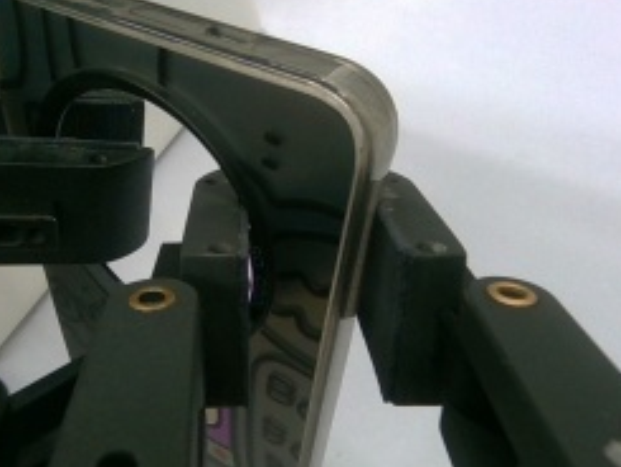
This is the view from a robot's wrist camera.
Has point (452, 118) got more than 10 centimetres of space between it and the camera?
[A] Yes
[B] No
[A]
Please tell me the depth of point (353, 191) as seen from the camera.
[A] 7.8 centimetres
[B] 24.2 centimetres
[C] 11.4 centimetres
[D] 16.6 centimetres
[A]
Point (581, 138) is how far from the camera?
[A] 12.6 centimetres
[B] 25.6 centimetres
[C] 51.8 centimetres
[B]
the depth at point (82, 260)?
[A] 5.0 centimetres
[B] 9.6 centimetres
[B]
